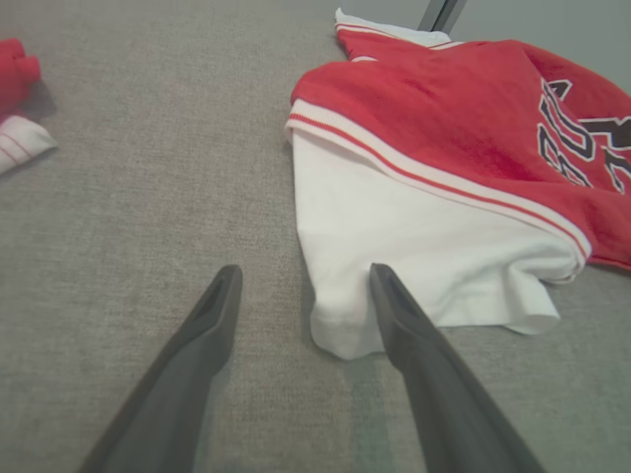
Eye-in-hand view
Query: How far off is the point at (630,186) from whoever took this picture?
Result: Around 21.4 centimeters
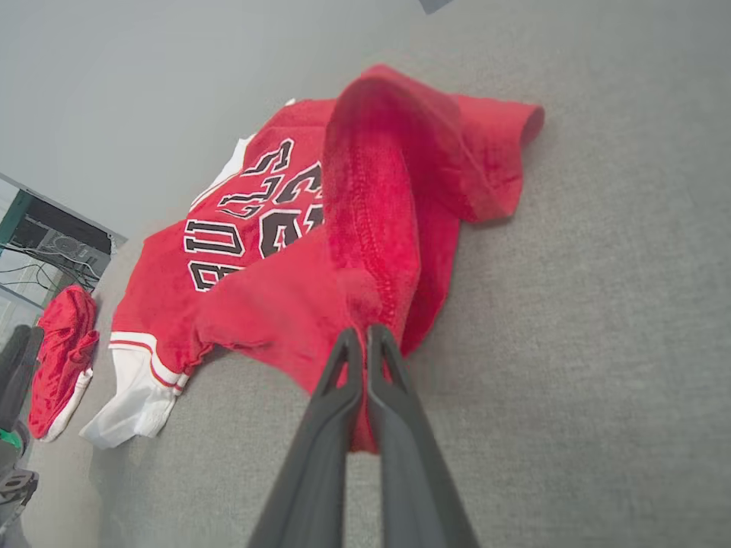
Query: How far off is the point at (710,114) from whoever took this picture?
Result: Around 14.9 centimeters
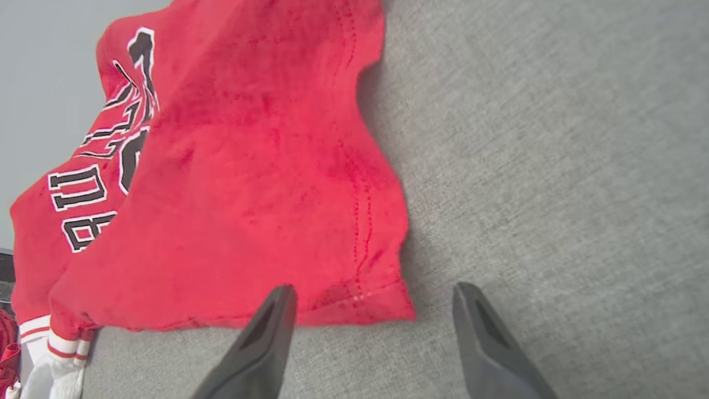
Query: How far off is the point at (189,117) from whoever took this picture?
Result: Around 18.2 centimeters
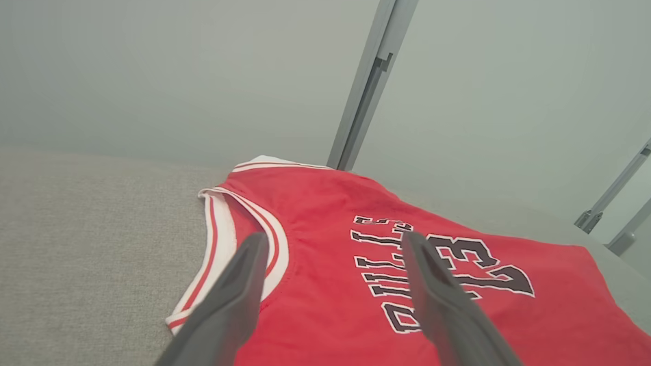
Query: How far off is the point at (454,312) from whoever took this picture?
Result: Around 7.1 centimeters
